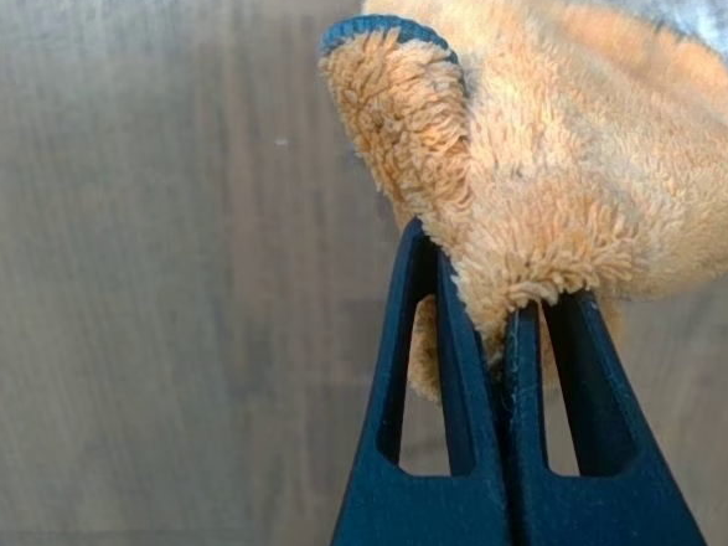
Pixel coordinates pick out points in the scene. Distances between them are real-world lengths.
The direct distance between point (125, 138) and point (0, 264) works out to 7.7 centimeters.
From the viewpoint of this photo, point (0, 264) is 33.1 centimeters away.
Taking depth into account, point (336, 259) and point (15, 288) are 13.4 centimeters apart.
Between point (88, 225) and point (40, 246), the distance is 2.3 centimeters.
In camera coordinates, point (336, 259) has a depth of 30.8 centimeters.
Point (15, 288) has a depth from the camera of 33.3 centimeters.
